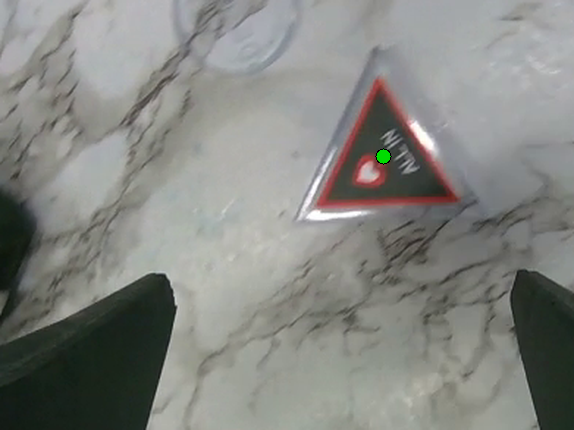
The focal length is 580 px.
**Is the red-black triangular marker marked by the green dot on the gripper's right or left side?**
right

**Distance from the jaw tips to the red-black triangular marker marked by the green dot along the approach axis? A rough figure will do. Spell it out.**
seven centimetres

